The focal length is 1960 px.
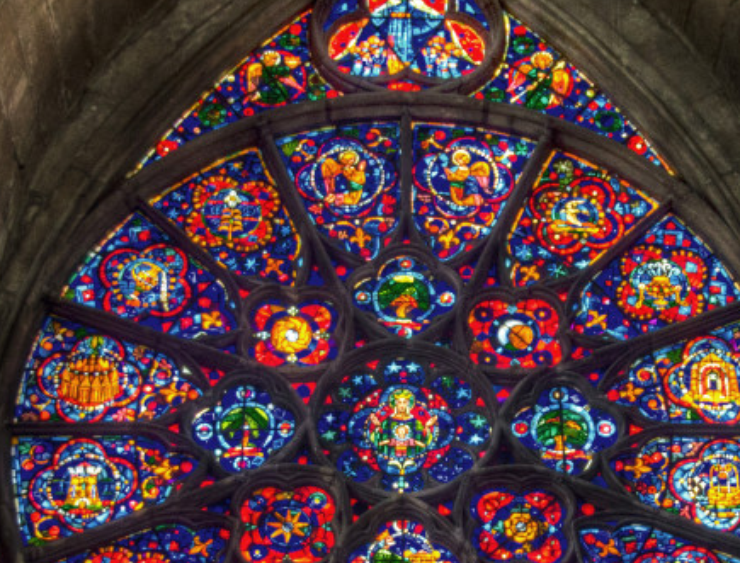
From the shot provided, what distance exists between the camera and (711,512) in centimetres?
1149

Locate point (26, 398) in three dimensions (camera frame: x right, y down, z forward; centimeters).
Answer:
(-208, 71, 1186)

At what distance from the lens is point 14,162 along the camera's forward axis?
1201cm

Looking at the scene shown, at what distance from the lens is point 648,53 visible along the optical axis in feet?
42.2

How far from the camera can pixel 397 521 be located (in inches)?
451

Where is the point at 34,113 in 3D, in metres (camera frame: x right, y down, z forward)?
(-2.06, -1.03, 12.14)

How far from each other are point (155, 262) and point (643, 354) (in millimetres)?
3116

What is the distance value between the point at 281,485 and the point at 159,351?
3.96ft

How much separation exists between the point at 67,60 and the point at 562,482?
4015mm

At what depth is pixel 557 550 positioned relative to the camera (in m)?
11.3

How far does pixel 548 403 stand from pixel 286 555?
6.15 feet

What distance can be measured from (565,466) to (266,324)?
2.07 m

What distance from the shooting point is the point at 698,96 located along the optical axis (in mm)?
12678

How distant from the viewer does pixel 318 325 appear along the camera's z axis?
480 inches

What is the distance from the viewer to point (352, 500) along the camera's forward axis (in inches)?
454

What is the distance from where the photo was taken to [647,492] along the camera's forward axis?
1157cm

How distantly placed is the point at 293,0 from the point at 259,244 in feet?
5.91

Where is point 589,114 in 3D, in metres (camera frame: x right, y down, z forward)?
(1.45, -1.10, 12.99)
